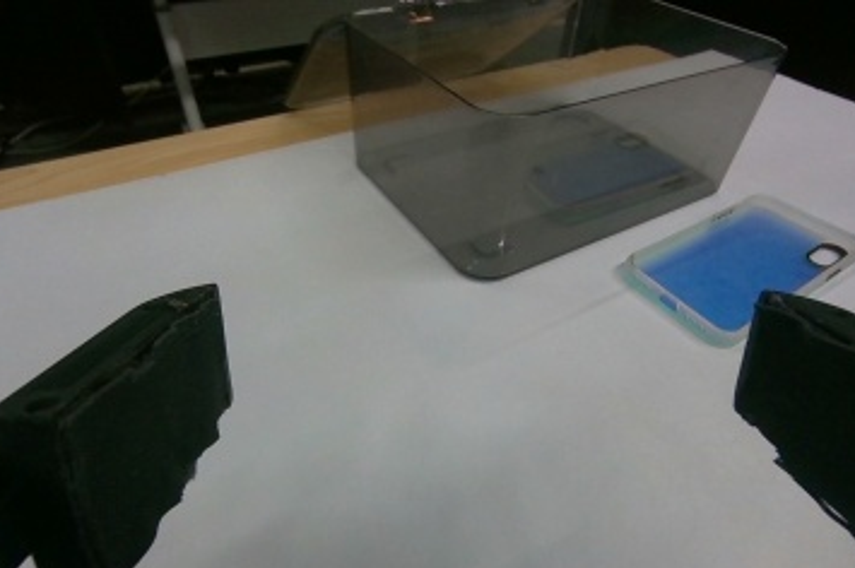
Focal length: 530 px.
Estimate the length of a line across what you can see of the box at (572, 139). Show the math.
Real size ~ 25.3 cm
Endpoints: (355, 139), (740, 139)
Size in pixels = 740 - 355 = 385 px
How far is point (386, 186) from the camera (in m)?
0.341
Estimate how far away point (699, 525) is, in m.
0.198
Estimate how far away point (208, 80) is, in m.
1.905
